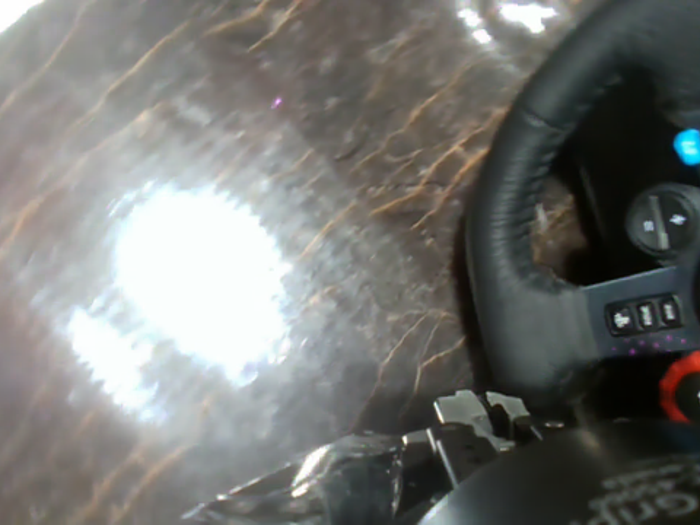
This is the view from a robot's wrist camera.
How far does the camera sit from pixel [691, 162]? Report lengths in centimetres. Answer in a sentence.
The z-distance from the camera to pixel [691, 162] is 26.7 cm.
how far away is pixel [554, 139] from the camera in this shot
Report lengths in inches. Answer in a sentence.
Pixel [554, 139] is at a depth of 11.6 in.
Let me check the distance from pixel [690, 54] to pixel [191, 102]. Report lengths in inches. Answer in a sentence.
The distance from pixel [690, 54] to pixel [191, 102] is 10.4 in.
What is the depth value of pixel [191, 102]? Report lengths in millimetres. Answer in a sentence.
In this image, the depth of pixel [191, 102] is roughly 394 mm.
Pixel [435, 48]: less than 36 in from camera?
yes
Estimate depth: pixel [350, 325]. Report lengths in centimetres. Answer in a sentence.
The distance between the lens and pixel [350, 325] is 39.3 cm.
